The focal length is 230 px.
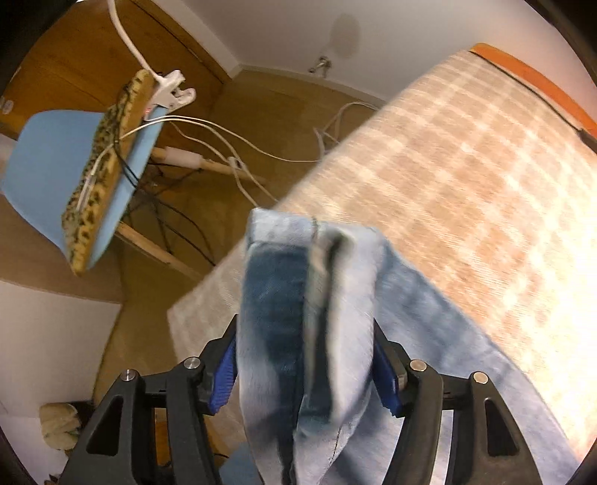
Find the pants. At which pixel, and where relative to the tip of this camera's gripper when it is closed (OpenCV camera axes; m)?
(298,317), offset (-0.001, -0.009, -0.034)

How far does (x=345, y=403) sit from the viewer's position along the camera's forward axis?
76 millimetres

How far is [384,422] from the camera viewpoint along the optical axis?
11.0 centimetres

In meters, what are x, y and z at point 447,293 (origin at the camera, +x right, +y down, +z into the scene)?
(0.096, 0.026, 0.125)

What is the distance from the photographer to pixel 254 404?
8.6 centimetres

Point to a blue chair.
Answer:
(56, 168)

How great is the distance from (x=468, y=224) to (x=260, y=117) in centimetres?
80.8

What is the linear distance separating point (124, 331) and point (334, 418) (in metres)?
1.28

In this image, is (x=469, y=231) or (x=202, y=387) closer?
(x=202, y=387)

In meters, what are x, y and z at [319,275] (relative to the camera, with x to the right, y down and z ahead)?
(0.008, 0.010, 0.095)

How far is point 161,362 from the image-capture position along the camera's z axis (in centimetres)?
75.4

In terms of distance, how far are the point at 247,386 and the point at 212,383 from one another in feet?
0.09

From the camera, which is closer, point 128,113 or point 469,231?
point 469,231

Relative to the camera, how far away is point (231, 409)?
167 millimetres

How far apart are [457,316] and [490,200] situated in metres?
0.09

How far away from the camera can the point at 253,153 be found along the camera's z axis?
700mm

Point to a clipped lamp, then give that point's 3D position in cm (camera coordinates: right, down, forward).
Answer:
(172,89), at (-23.0, -29.5, 28.9)

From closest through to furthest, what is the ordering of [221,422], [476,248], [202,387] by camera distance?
[202,387] → [476,248] → [221,422]

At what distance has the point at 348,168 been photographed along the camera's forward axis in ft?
0.61

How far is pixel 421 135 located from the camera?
0.16 m
